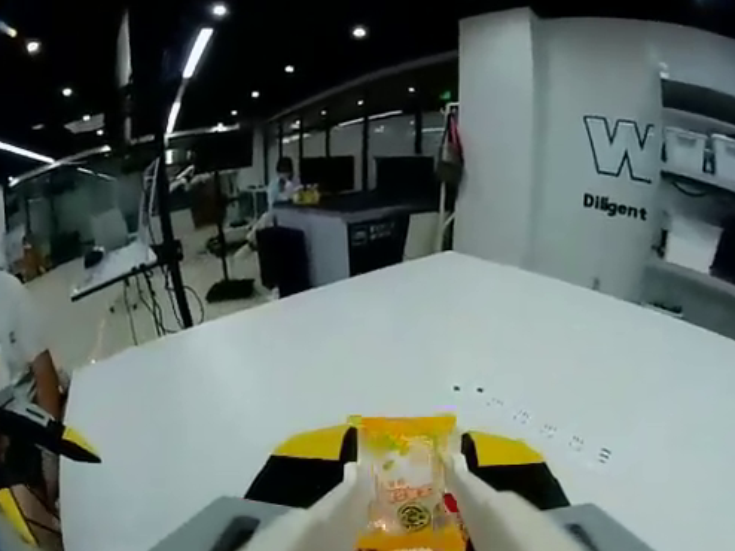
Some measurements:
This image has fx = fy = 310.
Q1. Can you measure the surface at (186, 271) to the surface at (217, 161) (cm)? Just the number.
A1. 174

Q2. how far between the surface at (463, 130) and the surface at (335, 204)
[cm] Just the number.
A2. 124

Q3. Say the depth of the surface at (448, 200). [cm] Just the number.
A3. 259

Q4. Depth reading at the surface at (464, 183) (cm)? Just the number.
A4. 245

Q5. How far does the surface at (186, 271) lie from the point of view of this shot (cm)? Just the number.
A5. 350

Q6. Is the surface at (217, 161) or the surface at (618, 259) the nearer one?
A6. surface at (618, 259)

